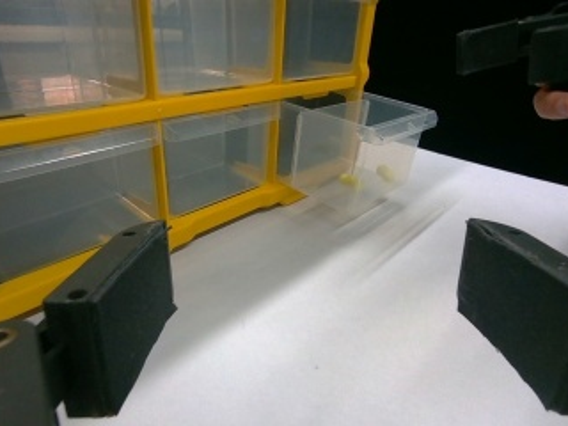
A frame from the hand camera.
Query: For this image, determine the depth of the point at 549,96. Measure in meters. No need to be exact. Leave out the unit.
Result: 0.24
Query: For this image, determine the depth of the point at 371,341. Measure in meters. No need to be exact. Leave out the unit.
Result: 0.24
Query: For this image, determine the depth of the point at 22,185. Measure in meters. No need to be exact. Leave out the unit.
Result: 0.22
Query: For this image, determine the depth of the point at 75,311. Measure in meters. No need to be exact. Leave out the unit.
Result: 0.06
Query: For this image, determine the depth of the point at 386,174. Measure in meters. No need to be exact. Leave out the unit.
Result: 0.35
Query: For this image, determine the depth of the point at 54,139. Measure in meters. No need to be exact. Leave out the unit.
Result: 0.21
